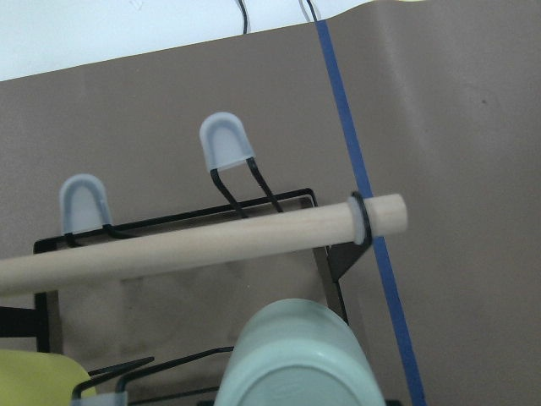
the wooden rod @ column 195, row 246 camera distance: 13.9 centimeters.
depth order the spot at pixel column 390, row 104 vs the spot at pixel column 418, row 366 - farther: The spot at pixel column 390, row 104.
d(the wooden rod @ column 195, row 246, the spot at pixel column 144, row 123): 25.3 centimeters.
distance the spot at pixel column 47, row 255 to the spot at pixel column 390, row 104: 29.7 centimeters.
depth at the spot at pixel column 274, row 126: 34.8 centimeters.
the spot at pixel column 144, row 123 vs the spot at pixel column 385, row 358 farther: The spot at pixel column 144, row 123.
